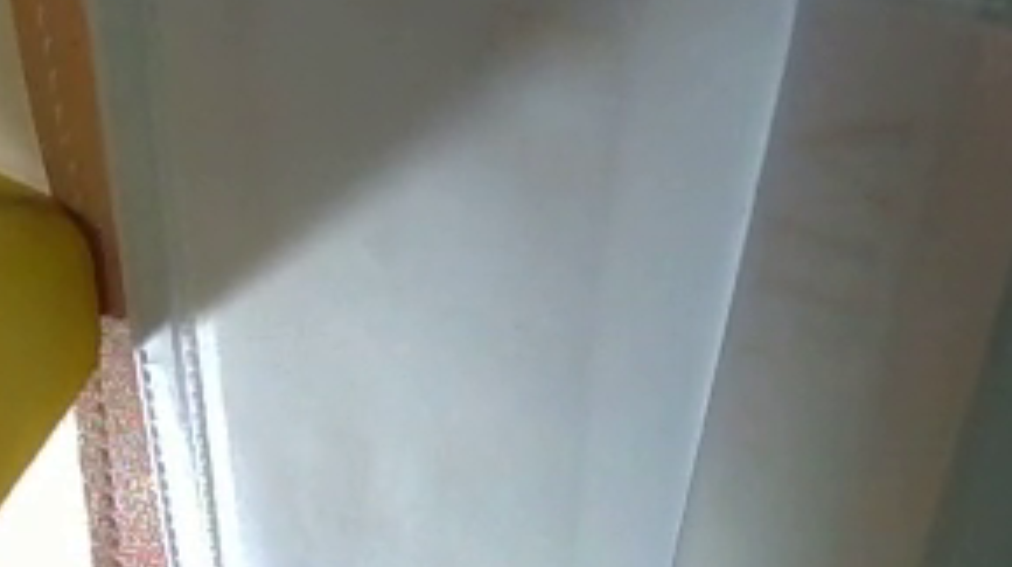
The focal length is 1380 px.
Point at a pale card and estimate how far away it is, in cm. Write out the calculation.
Location: (905, 292)
Opposite edges: (727, 322), (977, 378)
Size in pixels = √((977 − 727)² + (378 − 322)²) = 256 px
Actual size ≈ 1.5 cm
Depth = focal length × actual size ÷ size in pixels = 1380 × 1.5 ÷ 256 = 8.1 cm
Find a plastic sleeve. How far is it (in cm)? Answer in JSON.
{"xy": [660, 362], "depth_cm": 9.0}
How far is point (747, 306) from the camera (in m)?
0.084
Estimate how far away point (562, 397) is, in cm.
9.5
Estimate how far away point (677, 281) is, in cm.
8.6
